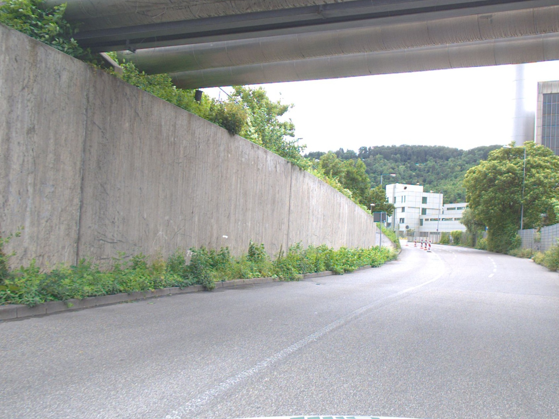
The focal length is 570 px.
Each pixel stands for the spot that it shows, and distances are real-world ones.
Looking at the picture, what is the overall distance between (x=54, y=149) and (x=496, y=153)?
63132 mm

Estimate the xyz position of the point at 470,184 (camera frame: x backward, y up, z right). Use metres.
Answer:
(-65.36, 2.72, 22.28)

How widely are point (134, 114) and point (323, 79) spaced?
471 centimetres

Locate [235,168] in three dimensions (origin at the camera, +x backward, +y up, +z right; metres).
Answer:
(-16.16, 1.11, -1.24)

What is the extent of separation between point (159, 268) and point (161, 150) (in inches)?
119

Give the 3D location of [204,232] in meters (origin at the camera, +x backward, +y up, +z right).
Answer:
(-14.86, -0.56, -1.93)

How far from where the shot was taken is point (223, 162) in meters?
15.6

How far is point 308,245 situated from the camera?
2241 cm

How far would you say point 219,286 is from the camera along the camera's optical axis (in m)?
12.5

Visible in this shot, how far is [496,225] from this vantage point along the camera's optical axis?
233ft

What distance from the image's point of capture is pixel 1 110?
369 inches

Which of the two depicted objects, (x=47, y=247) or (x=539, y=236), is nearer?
(x=47, y=247)

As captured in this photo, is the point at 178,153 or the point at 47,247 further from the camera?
the point at 178,153

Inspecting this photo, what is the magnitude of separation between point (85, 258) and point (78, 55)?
390cm

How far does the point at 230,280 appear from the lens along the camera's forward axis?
13444 mm

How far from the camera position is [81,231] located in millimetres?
11032

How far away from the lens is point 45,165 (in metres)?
10.2

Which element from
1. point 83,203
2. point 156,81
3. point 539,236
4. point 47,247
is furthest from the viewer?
point 539,236

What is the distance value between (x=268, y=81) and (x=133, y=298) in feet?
22.9

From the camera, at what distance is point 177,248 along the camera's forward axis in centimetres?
1379

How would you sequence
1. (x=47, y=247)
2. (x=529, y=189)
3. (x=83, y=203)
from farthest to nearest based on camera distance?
(x=529, y=189) → (x=83, y=203) → (x=47, y=247)

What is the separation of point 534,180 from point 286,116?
35.3 metres

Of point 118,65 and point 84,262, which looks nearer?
point 84,262
